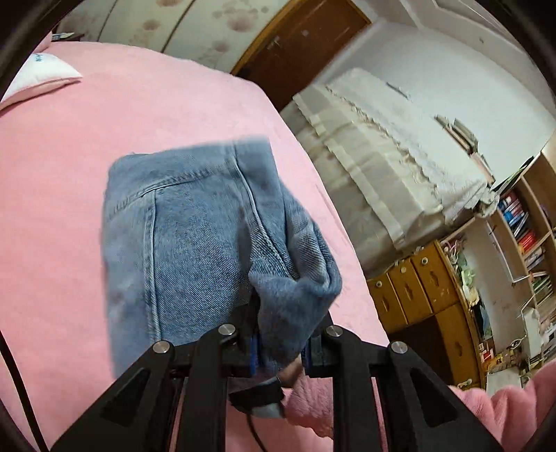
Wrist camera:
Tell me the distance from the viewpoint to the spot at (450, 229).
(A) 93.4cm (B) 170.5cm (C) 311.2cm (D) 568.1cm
A
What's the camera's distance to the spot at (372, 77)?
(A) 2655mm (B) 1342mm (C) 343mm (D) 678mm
B
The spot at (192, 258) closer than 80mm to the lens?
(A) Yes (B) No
B
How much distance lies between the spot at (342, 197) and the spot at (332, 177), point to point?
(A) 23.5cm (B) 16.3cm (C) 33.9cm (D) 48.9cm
B
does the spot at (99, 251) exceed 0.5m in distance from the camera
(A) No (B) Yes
A
